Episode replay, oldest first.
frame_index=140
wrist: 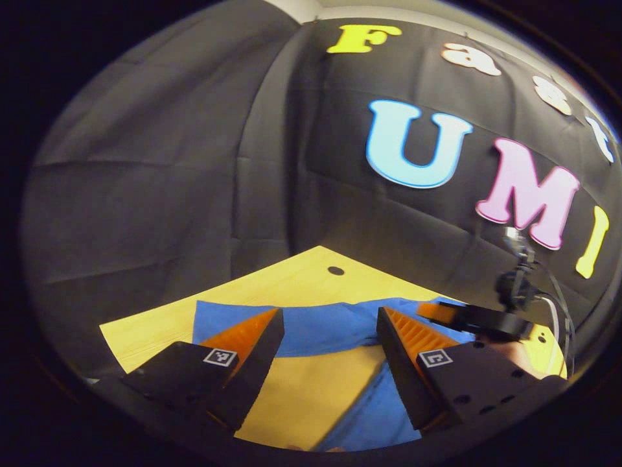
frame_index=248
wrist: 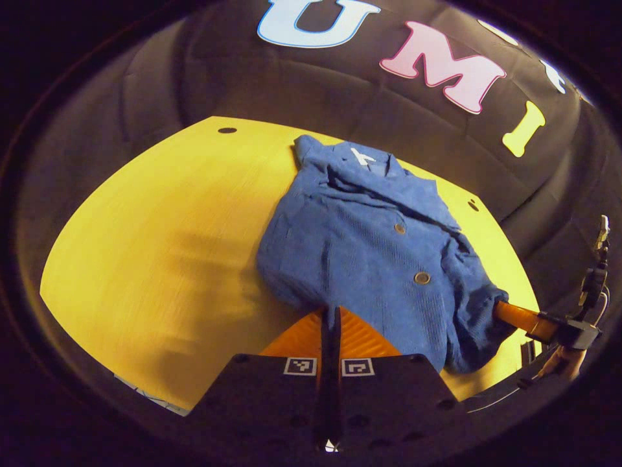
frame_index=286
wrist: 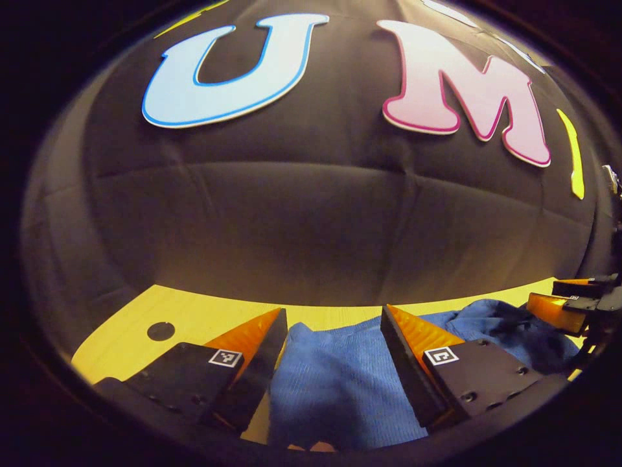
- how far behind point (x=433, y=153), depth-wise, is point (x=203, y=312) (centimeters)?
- 8.9 cm
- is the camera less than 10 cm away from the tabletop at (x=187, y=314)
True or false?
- false
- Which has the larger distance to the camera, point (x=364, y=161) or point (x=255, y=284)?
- point (x=255, y=284)
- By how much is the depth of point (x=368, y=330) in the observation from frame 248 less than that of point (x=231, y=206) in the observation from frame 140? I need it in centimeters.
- 59.6 cm
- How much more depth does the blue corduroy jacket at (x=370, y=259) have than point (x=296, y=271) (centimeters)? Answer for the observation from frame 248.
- 3.6 cm
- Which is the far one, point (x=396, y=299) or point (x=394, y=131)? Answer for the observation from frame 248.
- point (x=394, y=131)
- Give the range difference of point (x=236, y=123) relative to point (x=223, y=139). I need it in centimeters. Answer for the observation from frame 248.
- 8.5 cm
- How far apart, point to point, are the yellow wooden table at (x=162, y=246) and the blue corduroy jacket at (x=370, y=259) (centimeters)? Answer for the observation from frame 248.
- 26.9 cm
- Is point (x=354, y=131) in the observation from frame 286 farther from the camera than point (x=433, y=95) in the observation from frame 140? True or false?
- false
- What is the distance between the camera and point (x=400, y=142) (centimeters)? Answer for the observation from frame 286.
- 21.8 cm
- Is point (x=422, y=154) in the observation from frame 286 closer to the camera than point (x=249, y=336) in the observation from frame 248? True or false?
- false
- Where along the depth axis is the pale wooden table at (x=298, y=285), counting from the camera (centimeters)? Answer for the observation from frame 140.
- 45.1 cm
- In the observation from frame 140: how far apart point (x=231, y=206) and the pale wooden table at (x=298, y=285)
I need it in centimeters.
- 43.6 cm
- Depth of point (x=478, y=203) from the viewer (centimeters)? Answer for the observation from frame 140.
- 47.0 cm
